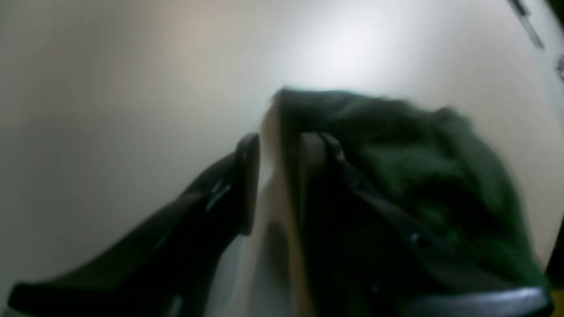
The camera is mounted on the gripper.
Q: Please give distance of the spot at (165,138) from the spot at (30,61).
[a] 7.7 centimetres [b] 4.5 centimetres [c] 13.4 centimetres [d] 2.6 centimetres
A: [a] 7.7 centimetres
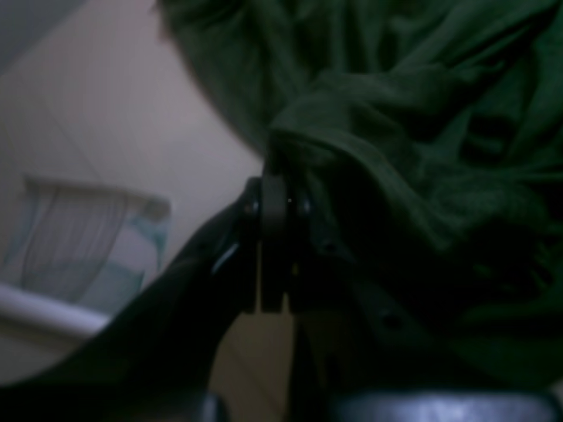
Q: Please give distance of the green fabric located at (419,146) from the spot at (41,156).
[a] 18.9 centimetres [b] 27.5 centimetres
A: [b] 27.5 centimetres
